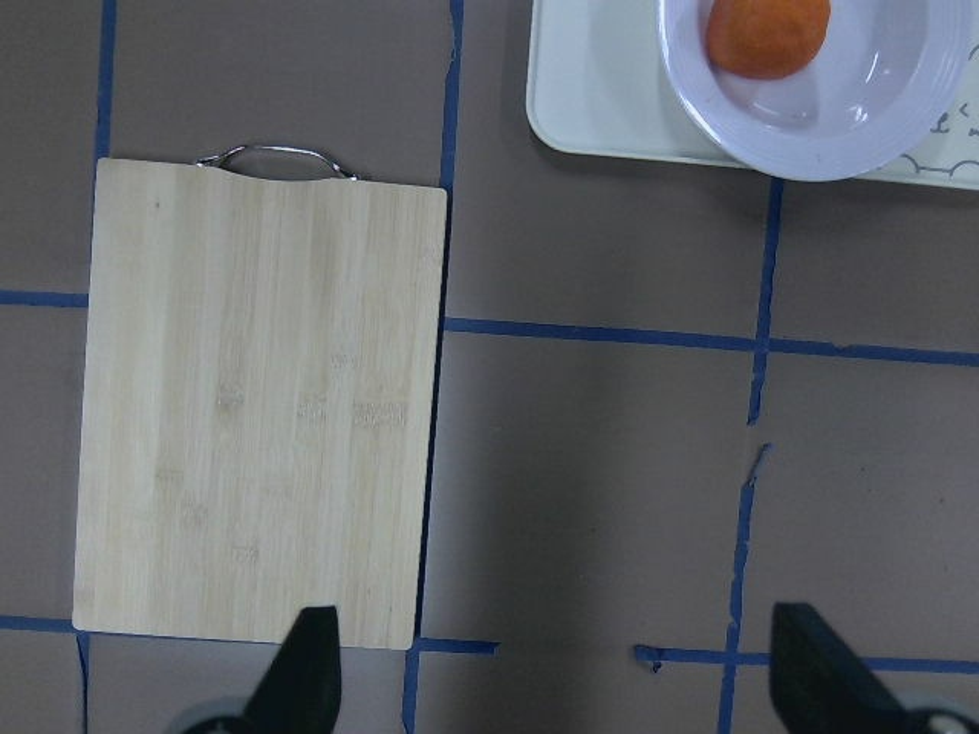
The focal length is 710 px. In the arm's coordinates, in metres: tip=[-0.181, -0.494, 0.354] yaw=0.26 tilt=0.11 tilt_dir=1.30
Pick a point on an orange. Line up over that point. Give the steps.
Orange: at (759, 38)
Spot straight below the gripper: (487, 441)
Gap right in the picture ~ 0.177 m
Gap up in the picture ~ 0.261 m
Picture right, in the arm's axes = (cos(yaw), sin(yaw)) = (cos(0.26), sin(0.26)) = (0.966, 0.257)
Picture up, in the arm's axes = (-sin(yaw), cos(yaw)) = (-0.257, 0.966)
Move = gap right * picture right + gap up * picture up = 0.177 * (0.966, 0.257) + 0.261 * (-0.257, 0.966) = (0.104, 0.298) m
Goal = tip + move = (-0.181, -0.494) + (0.104, 0.298) = (-0.077, -0.196) m
Length of the move = sqrt(0.104**2 + 0.298**2) = 0.316 m
Lined up before moving (within 0.02 m)? 0.316 >= 0.02, so no
